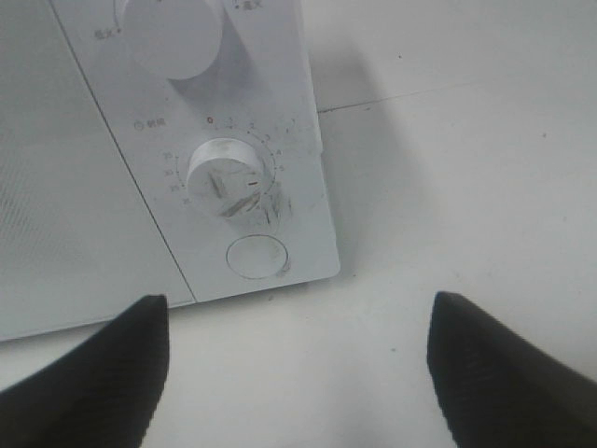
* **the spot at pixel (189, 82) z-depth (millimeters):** 203
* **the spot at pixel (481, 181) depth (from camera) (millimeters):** 362
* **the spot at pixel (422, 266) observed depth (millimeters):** 304
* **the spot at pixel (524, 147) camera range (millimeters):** 387
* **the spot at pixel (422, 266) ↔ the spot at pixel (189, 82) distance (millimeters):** 187
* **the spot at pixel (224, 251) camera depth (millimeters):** 265
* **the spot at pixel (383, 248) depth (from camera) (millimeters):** 322
